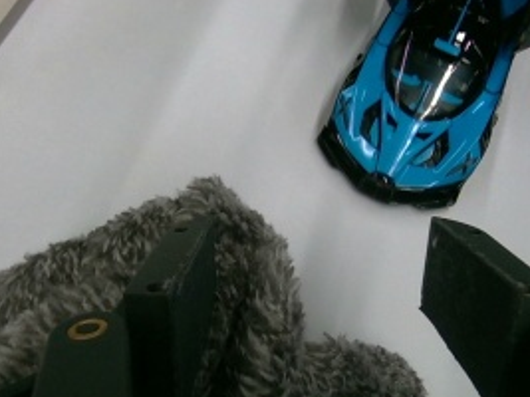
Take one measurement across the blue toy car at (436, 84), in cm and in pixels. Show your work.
Physical size ≈ 6.3 cm
Opposite edges: (365, 53), (496, 111)
Size in the image = sqrt((496 - 365)^2 + (111 - 53)^2) = 143 px
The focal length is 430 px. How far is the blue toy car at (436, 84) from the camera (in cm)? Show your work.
Depth = focal length * physical size / size in the image = 430 * 6.3 / 143 = 18.9 cm
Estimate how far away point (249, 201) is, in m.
0.186
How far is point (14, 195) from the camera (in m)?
0.177
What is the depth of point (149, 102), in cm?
20.0
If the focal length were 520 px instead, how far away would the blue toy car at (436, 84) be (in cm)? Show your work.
Depth = focal length * physical size / size in the image = 520 * 6.3 / 143 = 22.9 cm
